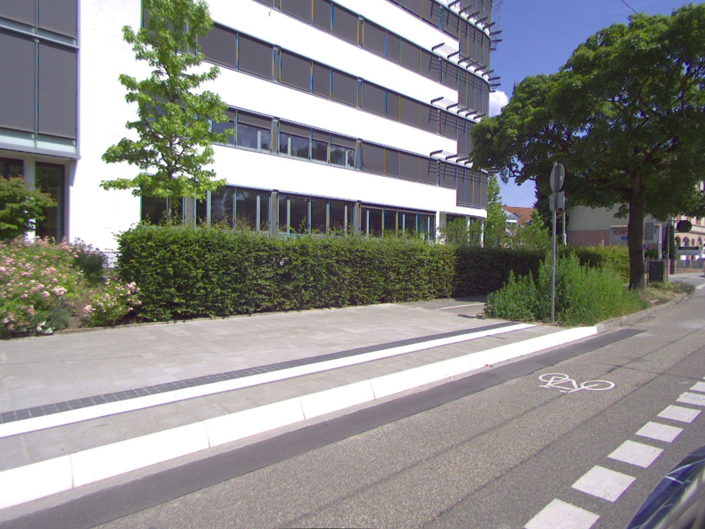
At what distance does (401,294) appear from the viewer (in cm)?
1297

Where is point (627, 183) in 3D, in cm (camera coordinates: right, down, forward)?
(1025, -293, 1697)

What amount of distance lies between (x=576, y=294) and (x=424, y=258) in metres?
4.60

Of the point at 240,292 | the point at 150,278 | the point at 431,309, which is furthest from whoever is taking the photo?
the point at 431,309

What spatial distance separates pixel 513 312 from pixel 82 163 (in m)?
13.8

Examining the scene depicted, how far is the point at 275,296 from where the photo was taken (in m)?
10.1

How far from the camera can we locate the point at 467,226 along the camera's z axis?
25.2 meters

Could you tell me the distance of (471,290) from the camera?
15.7m

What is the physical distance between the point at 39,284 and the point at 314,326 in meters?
4.66

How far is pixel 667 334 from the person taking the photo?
906 centimetres

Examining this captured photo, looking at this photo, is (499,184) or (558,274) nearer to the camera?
(558,274)

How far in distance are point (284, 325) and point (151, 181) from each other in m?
4.21

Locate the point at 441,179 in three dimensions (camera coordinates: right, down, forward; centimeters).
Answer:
(554, -510, 2755)

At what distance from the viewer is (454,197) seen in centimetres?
2857

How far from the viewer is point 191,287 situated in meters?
8.59

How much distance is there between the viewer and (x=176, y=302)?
865cm

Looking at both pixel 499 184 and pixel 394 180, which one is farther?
pixel 499 184

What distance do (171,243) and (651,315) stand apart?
40.7 ft

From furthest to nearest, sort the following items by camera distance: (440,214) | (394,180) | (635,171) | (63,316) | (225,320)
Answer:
(440,214) → (394,180) → (635,171) → (225,320) → (63,316)

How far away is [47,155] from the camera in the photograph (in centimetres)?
1311

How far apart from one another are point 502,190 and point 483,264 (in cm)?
2213

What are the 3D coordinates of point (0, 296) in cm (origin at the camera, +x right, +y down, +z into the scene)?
(-555, 49, 660)

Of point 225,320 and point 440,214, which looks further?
point 440,214
